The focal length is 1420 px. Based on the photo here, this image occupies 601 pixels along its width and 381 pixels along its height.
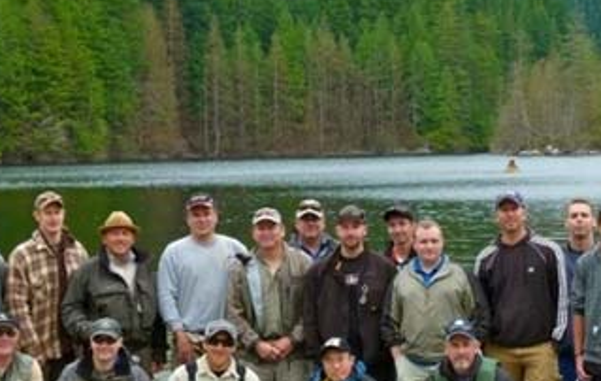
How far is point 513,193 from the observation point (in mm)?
9622

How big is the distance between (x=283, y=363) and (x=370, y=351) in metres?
0.73

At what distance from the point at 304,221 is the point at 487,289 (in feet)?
5.00

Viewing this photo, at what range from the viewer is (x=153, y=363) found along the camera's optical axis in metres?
11.0

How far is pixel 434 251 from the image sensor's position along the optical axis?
9.62 metres

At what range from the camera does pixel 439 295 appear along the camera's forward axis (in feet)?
31.8

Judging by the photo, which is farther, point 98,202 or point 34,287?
point 98,202

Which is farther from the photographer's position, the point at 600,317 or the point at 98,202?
the point at 98,202

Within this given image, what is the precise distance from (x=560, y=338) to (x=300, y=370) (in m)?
1.96

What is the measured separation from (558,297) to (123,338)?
3.15 m

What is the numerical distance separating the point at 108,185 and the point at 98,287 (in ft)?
222

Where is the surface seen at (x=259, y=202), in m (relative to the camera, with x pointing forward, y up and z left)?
(60.30, -0.52, 1.75)

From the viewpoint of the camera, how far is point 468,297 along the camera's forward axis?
31.8ft

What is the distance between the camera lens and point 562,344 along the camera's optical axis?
10.0 metres

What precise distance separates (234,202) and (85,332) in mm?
50979

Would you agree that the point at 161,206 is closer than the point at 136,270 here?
No

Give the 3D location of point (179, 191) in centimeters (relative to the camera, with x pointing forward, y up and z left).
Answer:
(7041, -5, 592)

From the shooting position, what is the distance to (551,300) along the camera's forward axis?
9.66 metres

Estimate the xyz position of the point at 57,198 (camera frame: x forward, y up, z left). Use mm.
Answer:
(10409, -63, 1756)

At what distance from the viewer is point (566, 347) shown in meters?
10.3

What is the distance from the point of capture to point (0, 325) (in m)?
9.67
